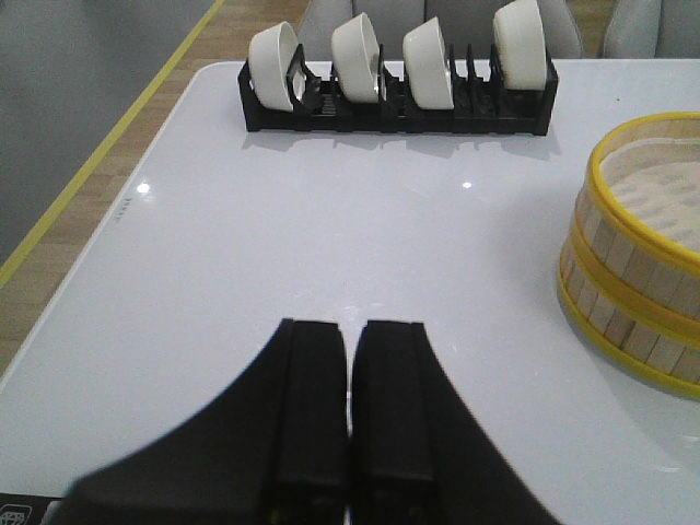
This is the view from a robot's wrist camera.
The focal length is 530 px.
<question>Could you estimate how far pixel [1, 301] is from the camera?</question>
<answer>162.3 centimeters</answer>
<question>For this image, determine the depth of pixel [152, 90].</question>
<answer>262.0 centimeters</answer>
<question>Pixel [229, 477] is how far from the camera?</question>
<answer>6.6 centimeters</answer>
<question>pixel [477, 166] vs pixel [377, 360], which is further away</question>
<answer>pixel [477, 166]</answer>
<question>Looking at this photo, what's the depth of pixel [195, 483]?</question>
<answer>6.4 centimeters</answer>
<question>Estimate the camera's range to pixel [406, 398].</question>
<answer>8.8 centimeters</answer>
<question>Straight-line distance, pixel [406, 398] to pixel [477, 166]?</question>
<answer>60.4 centimeters</answer>
